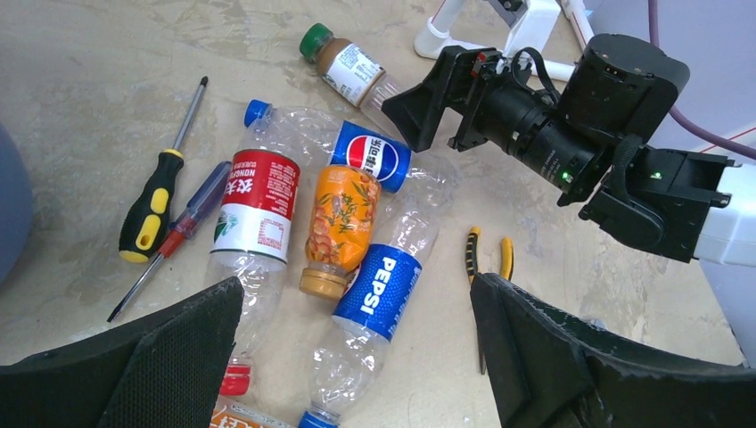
I'm about to grab the white label at [353, 71]. How wide is it? Side to side, the width of the white label at [353, 71] is about 48 mm.
Is the blue-capped bottle at [353, 347] or is the white label at [353, 71] the farther one from the camera? Between the blue-capped bottle at [353, 347] and the white label at [353, 71], the more distant from the lens is the white label.
Say the depth of the green cap. The camera's distance to the green cap comes out to 421 mm.
dist the white label at [353, 71] to the blue-capped bottle at [353, 347]? The white label at [353, 71] and the blue-capped bottle at [353, 347] are 284 mm apart.
